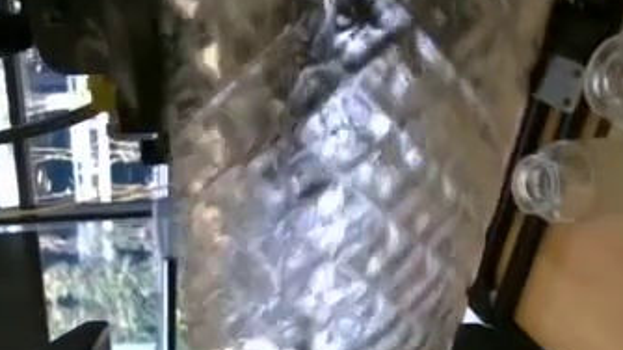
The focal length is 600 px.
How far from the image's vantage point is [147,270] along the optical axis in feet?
10.995

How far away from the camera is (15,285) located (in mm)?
3089

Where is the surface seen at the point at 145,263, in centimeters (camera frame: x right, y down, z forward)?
(-95.3, 50.4, 333.9)

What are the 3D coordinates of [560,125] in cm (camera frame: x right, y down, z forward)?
(27.1, -5.2, 72.0)

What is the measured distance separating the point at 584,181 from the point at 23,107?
2930mm

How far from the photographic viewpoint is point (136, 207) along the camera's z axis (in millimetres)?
3256

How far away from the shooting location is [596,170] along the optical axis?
373 mm

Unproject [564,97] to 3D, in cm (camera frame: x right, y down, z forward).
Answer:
(26.9, -8.1, 70.9)

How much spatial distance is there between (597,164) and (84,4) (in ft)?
1.051

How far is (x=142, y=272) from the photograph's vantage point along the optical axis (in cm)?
333.9

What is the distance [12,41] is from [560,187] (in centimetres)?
31.0

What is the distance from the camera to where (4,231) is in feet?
9.802

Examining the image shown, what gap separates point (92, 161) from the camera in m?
3.107

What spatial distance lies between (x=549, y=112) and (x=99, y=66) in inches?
26.29

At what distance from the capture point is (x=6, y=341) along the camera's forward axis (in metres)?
3.127

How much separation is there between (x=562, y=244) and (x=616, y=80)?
1.304ft

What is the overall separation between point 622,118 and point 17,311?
3.387 m

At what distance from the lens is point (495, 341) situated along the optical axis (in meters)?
0.098
